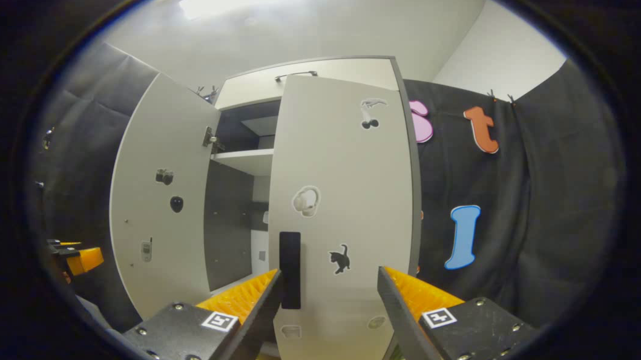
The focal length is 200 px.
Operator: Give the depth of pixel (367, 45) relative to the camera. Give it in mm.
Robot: 1317 mm
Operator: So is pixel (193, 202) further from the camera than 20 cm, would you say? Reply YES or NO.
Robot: YES
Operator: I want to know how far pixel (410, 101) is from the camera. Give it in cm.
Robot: 76.8 cm
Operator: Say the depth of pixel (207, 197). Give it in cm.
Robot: 45.9 cm
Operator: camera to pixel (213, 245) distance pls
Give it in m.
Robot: 0.463 m
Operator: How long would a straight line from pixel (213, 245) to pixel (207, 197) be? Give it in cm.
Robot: 15.5 cm
